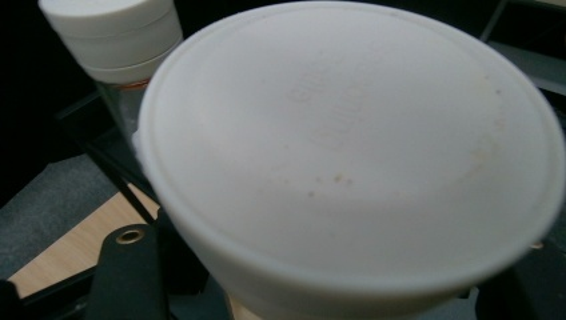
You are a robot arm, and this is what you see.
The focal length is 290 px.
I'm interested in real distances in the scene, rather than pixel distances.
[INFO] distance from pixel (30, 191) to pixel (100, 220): 1.14 m
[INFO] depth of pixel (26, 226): 1.25 m
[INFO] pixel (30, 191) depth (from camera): 1.35 m
